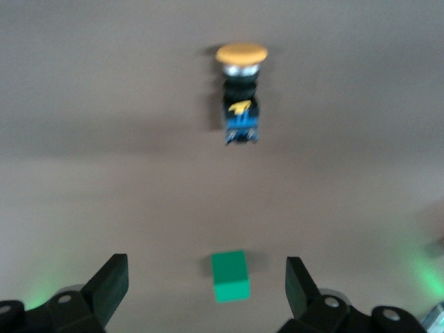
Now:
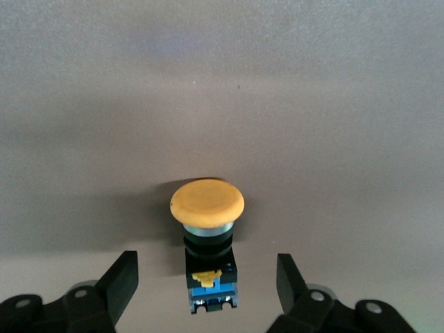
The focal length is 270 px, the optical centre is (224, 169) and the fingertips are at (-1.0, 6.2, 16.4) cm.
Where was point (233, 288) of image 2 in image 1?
[256, 123]
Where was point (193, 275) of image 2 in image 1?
[229, 107]
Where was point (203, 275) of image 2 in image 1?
[236, 104]
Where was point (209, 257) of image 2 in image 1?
[240, 95]
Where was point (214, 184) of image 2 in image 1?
[247, 43]
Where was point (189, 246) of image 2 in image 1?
[227, 87]
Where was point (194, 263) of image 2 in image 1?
[229, 102]
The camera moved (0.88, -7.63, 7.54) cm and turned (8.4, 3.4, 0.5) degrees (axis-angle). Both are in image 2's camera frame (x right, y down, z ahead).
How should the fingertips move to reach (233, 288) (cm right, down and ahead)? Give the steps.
Match in image 1: (256, 123)
Lens distortion: small
With the camera's turn undone = (256, 123) rotated by (-8.4, -3.4, -0.5) degrees = (239, 163)
Shift in y = 163 - 288 = -125 px
Pixels from centre = 163 - 169 = -6 px
Depth = (focal length * move down - pixels from centre * move ahead) / shift = (270 * (-7.63) - (-6) * 7.54) / (-125) = (-2060.1 - (-45.24)) / (-125) = -2014.86 / (-125) = 16.1 cm
Right of the camera = (x - centre x) * depth / focal length = (233 - 224) * 16.1 / 270 = 0.5 cm
Down from the camera = (y - centre y) * depth / focal length = (288 - 169) * 16.1 / 270 = 7.1 cm
Offset = (right, down, depth) - fingertips = (0.5, 7.1, 16.1) - (-1.0, 6.2, 16.4) = (1.5, 0.9, -0.3) cm
Between the fingers? yes
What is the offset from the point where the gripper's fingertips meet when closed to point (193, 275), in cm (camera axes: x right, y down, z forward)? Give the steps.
Match in image 1: (229, 107)
Lens distortion: small
With the camera's turn undone = (229, 107) rotated by (-8.4, -3.4, -0.5) degrees = (213, 148)
Shift in y = 148 - 275 = -127 px
Pixels from centre = 148 - 169 = -21 px
Depth = (focal length * move down - pixels from centre * move ahead) / shift = (270 * (-7.63) - (-21) * 7.54) / (-127) = (-2060.1 - (-158.34)) / (-127) = -1901.76 / (-127) = 15.0 cm
Right of the camera = (x - centre x) * depth / focal length = (193 - 224) * 15.0 / 270 = -1.7 cm
Down from the camera = (y - centre y) * depth / focal length = (275 - 169) * 15.0 / 270 = 5.9 cm
Offset = (right, down, depth) - fingertips = (-1.7, 5.9, 15.0) - (-1.0, 6.2, 16.4) = (-0.7, -0.3, -1.4) cm
Between the fingers? yes
